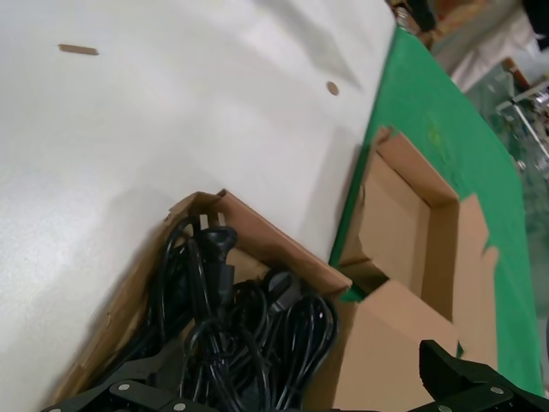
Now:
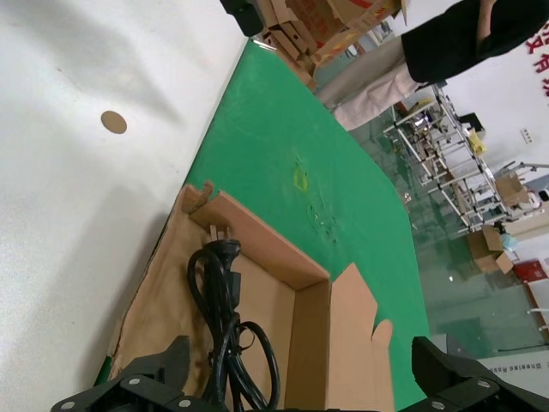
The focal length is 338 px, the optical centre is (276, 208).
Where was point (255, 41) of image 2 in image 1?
[402, 28]
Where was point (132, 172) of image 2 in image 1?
[343, 118]
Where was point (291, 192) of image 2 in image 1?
[427, 144]
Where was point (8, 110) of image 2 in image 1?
[293, 80]
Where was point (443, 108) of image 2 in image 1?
out of view
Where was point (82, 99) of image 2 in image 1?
[318, 73]
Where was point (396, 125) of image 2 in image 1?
[514, 102]
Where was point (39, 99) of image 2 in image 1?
[303, 74]
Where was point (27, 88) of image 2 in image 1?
[298, 68]
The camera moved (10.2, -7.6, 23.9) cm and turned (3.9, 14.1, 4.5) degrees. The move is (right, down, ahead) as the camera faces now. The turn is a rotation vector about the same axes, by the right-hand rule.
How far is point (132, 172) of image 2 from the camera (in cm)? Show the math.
In image 1: (343, 118)
Lens distortion: small
With the camera's turn undone = (343, 118) rotated by (-3.9, -14.1, -4.5) degrees = (252, 142)
Disparity in x = 252 - 132 = 120 px
Pixels from centre = 252 - 276 = -24 px
Depth = (focal length * move right - pixels from centre * move ahead) / disparity = (338 * 10.2 - (-24) * 23.9) / 120 = (3447.6 - (-573.6)) / 120 = 4021.2 / 120 = 33.5 cm
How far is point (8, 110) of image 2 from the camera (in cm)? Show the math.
In image 1: (293, 80)
Lens distortion: small
With the camera's turn undone = (293, 80) rotated by (-3.9, -14.1, -4.5) degrees = (200, 106)
Disparity in x = 200 - 8 = 192 px
Pixels from centre = 200 - 276 = -76 px
Depth = (focal length * move right - pixels from centre * move ahead) / disparity = (338 * 10.2 - (-76) * 23.9) / 192 = (3447.6 - (-1816.4)) / 192 = 5264 / 192 = 27.4 cm
